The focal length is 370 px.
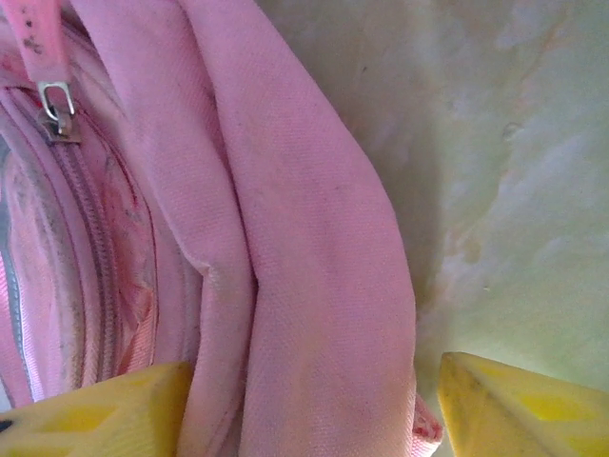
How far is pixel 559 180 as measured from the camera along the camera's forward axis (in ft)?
0.266

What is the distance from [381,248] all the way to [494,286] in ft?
0.113

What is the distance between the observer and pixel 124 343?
13.2 cm

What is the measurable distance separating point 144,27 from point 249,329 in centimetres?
7.8

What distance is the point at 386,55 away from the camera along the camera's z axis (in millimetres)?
98

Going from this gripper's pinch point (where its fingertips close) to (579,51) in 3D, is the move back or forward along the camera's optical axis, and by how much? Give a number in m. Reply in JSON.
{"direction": "back", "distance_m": 0.019}

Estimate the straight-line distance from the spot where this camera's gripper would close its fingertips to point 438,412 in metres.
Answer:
0.050

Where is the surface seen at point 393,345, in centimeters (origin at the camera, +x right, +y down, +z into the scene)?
(2.0, 2.6, 8.4)

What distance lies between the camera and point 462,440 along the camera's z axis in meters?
0.082

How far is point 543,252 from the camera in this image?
87 mm

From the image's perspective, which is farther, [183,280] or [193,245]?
[183,280]

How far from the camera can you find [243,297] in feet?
0.276

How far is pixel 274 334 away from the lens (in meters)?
0.081

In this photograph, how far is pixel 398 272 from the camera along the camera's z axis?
0.085 metres

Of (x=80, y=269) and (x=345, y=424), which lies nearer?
(x=345, y=424)

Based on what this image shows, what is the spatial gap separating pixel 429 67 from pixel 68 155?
0.391 ft

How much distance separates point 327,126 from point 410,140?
0.083 feet

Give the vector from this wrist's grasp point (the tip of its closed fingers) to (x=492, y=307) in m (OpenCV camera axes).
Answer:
(0.047, -0.016, 0.004)

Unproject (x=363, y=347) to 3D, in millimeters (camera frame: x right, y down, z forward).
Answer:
(12, 27, 83)

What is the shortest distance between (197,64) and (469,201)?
77mm

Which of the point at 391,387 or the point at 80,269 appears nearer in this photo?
the point at 391,387

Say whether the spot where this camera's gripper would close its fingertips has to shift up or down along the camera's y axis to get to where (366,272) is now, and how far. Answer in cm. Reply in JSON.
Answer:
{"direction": "up", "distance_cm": 2.7}

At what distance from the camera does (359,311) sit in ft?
0.274

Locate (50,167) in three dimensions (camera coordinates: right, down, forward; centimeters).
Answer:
(-8.7, -2.1, 12.5)

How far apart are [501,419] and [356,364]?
2.9cm
